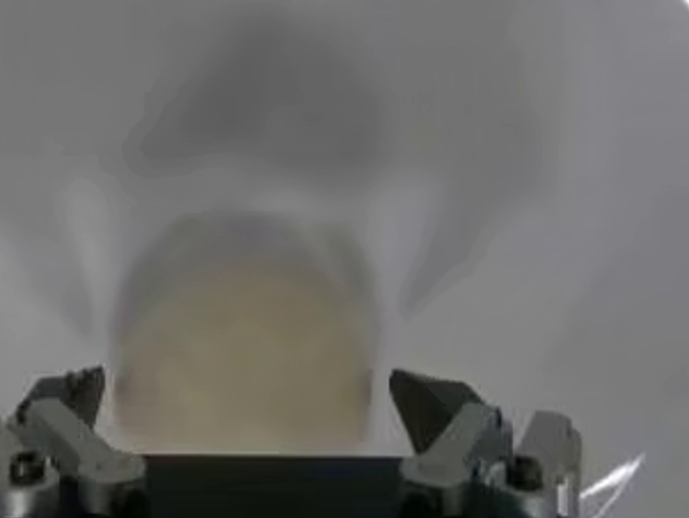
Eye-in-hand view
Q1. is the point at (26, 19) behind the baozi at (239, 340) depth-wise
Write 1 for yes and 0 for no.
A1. 0

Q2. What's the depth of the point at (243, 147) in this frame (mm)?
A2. approximately 242mm

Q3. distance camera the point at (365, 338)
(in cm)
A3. approximately 26.4cm

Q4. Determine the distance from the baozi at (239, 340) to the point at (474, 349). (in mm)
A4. approximately 86mm

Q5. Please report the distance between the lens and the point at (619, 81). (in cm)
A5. approximately 27.6cm

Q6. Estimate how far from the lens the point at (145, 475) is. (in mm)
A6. approximately 146mm

